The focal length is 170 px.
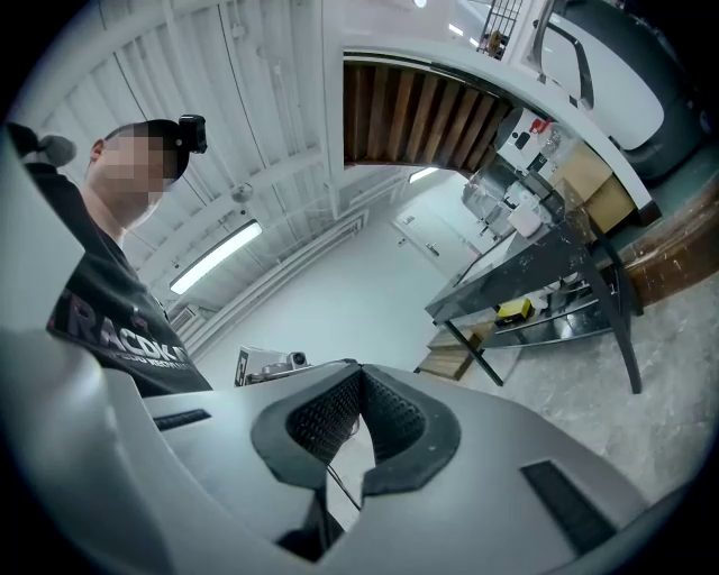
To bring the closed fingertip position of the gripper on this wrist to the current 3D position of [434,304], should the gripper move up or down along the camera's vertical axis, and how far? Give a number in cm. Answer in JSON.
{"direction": "down", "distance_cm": 11.4}

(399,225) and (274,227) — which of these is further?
(399,225)

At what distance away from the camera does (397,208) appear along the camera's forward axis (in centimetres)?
374.5

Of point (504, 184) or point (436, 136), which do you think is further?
point (436, 136)

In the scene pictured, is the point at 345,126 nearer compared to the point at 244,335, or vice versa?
the point at 345,126

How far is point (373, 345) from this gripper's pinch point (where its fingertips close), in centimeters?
269.2

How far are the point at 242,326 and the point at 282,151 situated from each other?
9.142ft

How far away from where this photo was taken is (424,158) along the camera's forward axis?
83.32 inches

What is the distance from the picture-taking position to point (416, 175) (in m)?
3.17

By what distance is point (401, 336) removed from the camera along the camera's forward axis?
2.67 metres

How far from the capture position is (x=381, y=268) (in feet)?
10.35

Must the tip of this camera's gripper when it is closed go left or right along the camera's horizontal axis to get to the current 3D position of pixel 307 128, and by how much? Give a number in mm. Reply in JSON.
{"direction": "left", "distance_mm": 578}

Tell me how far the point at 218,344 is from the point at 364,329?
8.801 ft

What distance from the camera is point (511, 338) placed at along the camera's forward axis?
2.603 ft

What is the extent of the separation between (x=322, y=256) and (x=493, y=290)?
293.3 cm

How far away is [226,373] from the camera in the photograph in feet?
7.39

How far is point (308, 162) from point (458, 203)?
352.7cm

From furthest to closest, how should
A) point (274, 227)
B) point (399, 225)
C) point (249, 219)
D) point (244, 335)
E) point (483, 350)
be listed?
1. point (399, 225)
2. point (244, 335)
3. point (274, 227)
4. point (249, 219)
5. point (483, 350)

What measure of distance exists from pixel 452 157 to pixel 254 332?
4310 millimetres

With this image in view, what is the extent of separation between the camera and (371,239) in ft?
11.22

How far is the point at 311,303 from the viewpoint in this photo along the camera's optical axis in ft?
9.26

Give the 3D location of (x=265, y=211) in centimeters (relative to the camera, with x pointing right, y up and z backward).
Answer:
(-120.9, 85.3, -188.1)

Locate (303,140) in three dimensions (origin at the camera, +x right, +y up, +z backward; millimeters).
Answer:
(-638, 1526, -1504)

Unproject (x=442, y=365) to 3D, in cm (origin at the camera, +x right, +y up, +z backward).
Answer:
(98.3, -105.8, -183.9)

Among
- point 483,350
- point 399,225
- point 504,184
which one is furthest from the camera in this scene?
point 399,225

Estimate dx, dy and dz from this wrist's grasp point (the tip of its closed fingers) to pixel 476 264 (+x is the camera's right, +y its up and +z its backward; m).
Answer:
(0.754, 0.151, -0.871)

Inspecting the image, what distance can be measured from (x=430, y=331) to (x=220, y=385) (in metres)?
3.83
